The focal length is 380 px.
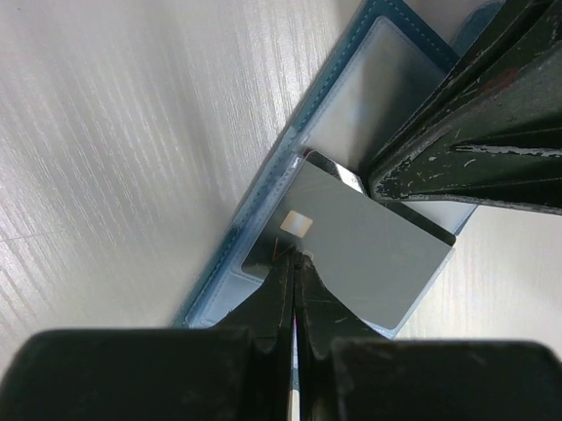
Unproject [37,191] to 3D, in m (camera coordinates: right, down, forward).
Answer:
(-0.075, -0.006, 0.119)

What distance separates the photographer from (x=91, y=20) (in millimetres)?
108

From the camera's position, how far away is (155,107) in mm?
122

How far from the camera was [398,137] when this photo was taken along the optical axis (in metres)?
0.136

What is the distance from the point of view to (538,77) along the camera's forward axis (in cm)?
9.4

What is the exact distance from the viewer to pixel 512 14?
10.6 centimetres

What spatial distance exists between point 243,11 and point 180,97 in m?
0.034

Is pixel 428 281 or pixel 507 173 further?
pixel 428 281

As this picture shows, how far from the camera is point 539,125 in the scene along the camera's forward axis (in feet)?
0.350

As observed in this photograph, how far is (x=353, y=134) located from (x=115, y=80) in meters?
0.083

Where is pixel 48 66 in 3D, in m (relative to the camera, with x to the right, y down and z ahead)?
(-0.065, -0.040, 0.109)

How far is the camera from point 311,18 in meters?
0.127

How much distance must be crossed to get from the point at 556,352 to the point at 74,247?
0.310 metres

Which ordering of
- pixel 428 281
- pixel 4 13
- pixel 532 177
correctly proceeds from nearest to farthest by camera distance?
pixel 4 13 → pixel 532 177 → pixel 428 281

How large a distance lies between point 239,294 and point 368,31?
0.353 ft

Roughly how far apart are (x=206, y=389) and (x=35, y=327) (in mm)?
132

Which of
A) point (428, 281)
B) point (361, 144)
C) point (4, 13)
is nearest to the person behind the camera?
point (4, 13)

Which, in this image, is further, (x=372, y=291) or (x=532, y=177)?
(x=372, y=291)

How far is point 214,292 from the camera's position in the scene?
5.75 inches

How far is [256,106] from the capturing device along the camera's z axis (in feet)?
0.432

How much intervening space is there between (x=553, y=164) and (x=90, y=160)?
145 mm

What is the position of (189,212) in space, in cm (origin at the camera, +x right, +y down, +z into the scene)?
(-3.2, 0.1, 13.7)

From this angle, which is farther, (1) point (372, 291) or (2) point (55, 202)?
(1) point (372, 291)
